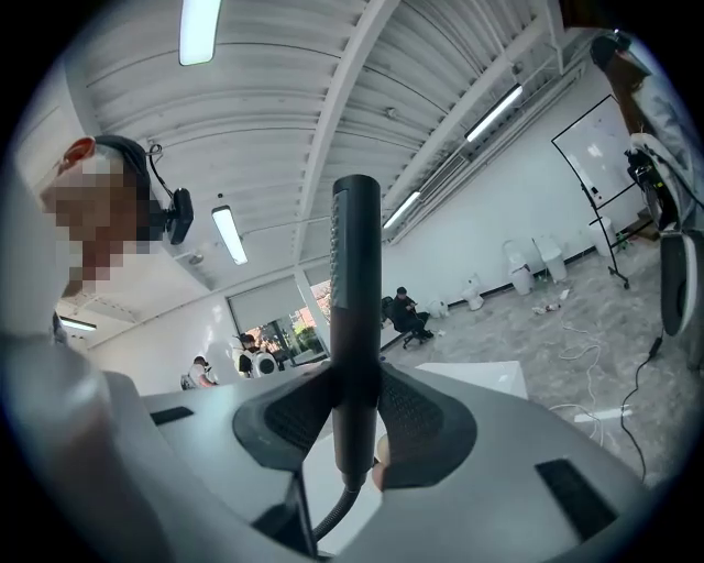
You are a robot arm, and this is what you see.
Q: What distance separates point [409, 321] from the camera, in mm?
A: Maybe 3074 mm.
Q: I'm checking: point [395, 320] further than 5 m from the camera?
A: no
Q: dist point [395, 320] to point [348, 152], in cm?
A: About 298.7 cm apart.
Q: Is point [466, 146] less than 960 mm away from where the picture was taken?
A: no
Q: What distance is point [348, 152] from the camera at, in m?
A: It's roughly 1.731 m from the lens.
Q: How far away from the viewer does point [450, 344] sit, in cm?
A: Around 242.2 cm.
